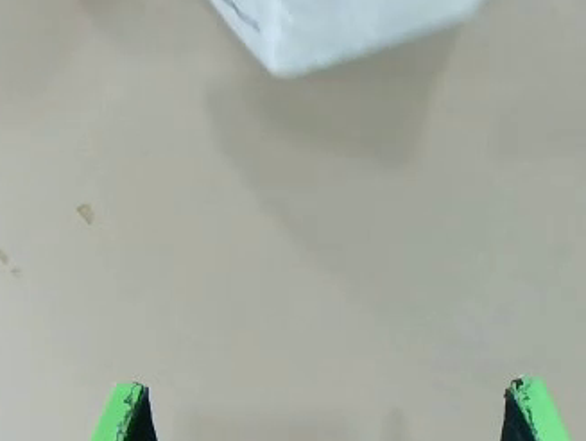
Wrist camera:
Prompt: Tell me the distance from the camera to pixel (178, 411).
Response: Its depth is about 32.4cm.

Prompt: Tell me the distance from the camera to pixel (529, 112).
Response: Its depth is about 33.8cm.

Prompt: Tell me the distance from the camera to pixel (113, 262).
Response: Its depth is about 34.8cm.

